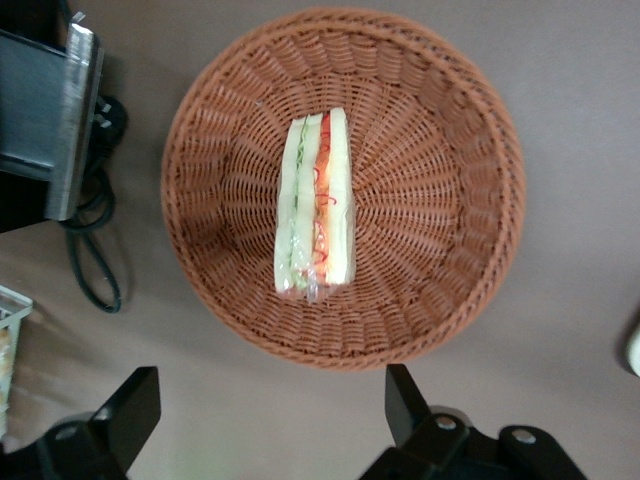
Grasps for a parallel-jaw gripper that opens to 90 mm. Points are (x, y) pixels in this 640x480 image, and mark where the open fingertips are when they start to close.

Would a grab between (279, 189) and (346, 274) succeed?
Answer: No

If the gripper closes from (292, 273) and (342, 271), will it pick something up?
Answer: No

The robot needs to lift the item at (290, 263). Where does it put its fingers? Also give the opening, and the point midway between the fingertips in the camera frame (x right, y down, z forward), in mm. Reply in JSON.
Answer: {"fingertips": [[262, 238], [367, 226]], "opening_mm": 76, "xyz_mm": [-6, -9, 272]}

